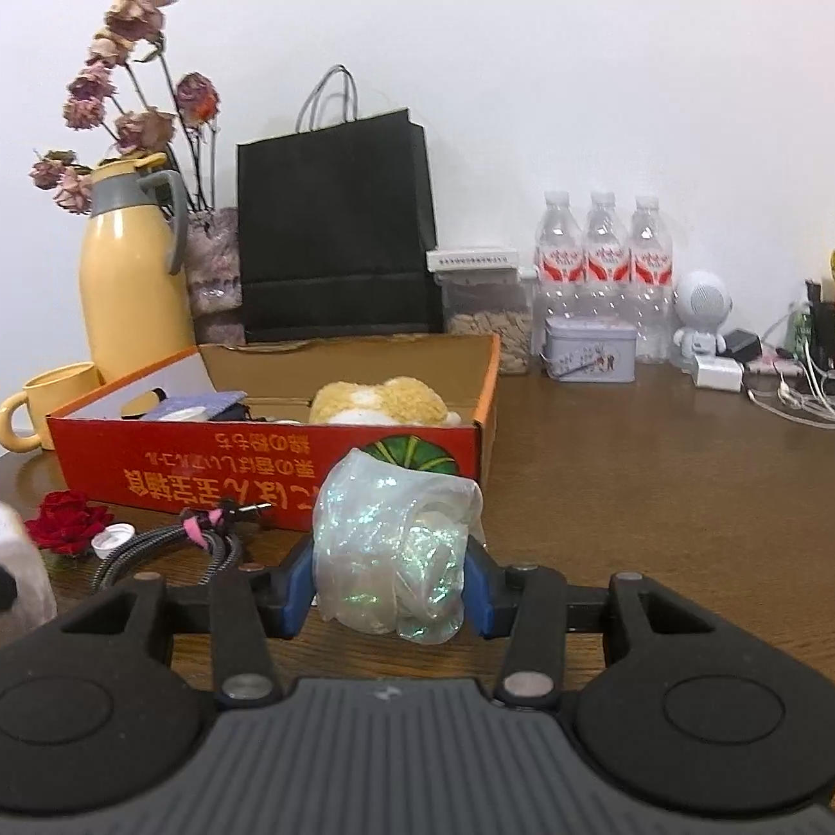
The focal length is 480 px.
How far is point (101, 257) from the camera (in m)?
0.457
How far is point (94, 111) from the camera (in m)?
0.490
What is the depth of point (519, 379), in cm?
53.9
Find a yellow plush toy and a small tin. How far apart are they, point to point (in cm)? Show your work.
Yellow plush toy: at (408, 401), depth ≈ 34.3 cm
Small tin: at (586, 349), depth ≈ 50.4 cm
Difference across the image ≈ 21.9 cm
Depth difference = 50.4 - 34.3 = 16.1 cm
Total distance = √(difference across the image² + depth difference²) = √(21.9² + 16.1²) = 27.2 cm
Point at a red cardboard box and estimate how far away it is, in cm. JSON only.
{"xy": [151, 465], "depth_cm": 28.8}
